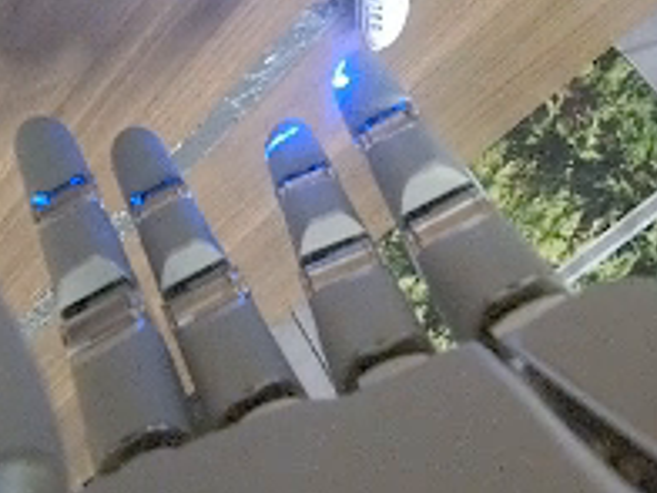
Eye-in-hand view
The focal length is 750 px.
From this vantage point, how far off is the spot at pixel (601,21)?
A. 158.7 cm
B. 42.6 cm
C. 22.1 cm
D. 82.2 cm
B. 42.6 cm

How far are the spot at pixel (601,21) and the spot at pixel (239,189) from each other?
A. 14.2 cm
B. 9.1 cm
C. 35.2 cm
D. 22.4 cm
D. 22.4 cm

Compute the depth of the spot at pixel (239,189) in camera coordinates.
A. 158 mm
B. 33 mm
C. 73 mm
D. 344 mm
D. 344 mm

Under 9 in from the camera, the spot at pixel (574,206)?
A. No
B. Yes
A. No

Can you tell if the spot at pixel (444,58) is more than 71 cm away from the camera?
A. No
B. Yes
A. No

